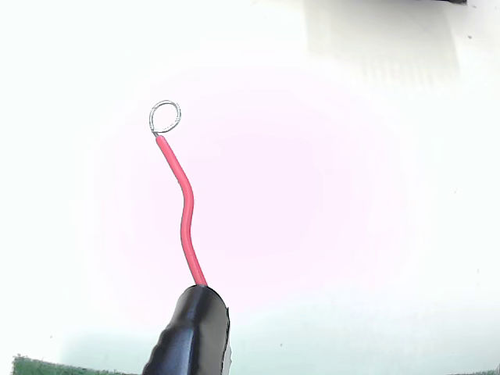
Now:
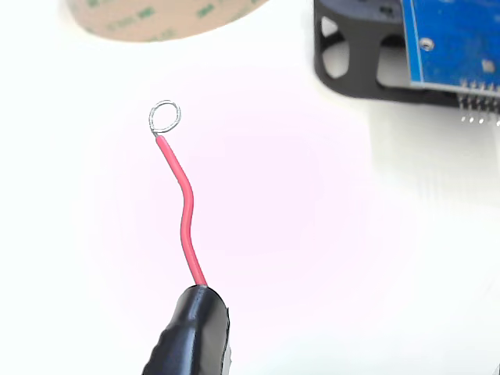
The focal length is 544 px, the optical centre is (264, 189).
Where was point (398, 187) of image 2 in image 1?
[341, 78]
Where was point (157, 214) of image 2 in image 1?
[74, 128]
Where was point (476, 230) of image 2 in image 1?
[436, 122]
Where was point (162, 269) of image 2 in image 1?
[79, 185]
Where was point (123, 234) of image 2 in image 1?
[39, 153]
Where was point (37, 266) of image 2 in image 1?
out of view
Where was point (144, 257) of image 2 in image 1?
[60, 175]
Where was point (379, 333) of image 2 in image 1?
[328, 243]
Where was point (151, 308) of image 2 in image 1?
[68, 231]
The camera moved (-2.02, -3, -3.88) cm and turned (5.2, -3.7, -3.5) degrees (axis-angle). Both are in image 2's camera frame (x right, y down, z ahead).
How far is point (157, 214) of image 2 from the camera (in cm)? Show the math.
Match in image 1: (74, 128)
Lens distortion: too large to triangulate
Depth ≈ 33.4 cm
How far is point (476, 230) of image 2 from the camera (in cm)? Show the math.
Match in image 1: (436, 122)
Lens distortion: too large to triangulate
Depth ≈ 30.8 cm
